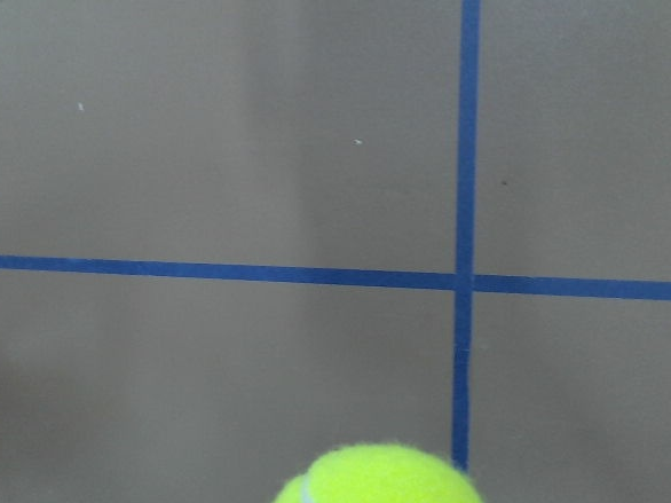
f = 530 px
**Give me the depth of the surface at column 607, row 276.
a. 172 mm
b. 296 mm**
b. 296 mm

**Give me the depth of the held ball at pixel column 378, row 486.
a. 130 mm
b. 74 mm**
a. 130 mm

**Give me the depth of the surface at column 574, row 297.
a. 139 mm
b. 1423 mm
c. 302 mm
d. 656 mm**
c. 302 mm

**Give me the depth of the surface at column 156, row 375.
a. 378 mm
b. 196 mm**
a. 378 mm

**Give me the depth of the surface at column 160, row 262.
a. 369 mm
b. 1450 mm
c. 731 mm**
a. 369 mm

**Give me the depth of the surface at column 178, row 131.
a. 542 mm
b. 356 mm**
b. 356 mm

